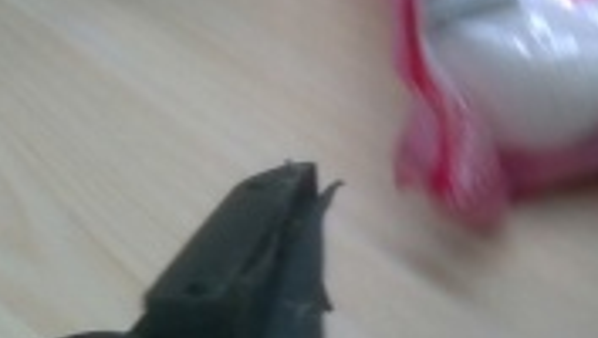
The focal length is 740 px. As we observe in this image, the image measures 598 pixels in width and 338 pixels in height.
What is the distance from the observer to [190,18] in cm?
23.5

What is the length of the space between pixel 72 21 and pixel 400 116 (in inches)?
4.37

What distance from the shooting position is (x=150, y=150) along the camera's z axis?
0.205 m

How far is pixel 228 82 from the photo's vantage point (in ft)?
0.704

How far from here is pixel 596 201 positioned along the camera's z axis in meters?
0.166

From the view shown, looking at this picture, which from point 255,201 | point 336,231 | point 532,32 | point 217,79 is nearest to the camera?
point 255,201

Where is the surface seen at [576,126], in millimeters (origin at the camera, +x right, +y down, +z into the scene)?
(58, -9, 147)

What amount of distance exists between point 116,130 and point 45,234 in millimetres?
34

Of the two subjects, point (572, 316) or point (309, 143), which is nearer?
point (572, 316)

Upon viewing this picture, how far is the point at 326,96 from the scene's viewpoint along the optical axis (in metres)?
0.204

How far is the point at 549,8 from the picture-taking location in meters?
0.146

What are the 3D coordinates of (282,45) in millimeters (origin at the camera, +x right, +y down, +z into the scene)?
(-4, -36, 220)

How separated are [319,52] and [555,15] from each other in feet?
0.277

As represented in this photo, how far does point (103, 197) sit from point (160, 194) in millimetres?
14

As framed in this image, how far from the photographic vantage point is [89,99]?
22.1cm

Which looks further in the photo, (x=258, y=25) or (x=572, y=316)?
(x=258, y=25)

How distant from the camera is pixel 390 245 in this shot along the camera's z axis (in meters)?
0.171

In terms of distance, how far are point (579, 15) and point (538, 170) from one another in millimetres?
35

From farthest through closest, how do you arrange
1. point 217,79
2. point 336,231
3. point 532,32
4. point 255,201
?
point 217,79, point 336,231, point 532,32, point 255,201

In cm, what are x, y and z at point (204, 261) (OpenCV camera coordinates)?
(-0.9, 0.9, 7.8)

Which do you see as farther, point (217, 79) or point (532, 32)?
point (217, 79)

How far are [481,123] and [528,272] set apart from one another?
36 millimetres

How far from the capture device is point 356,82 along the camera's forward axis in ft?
0.673
